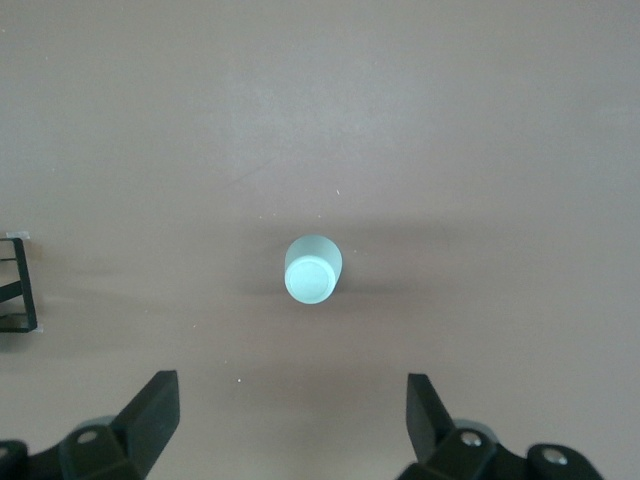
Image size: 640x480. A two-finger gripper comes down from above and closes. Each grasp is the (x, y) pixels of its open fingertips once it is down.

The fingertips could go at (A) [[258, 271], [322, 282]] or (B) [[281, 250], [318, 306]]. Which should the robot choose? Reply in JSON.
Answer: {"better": "B", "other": "finger_hits_object"}

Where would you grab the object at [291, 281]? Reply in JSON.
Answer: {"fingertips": [[280, 261], [345, 274]]}

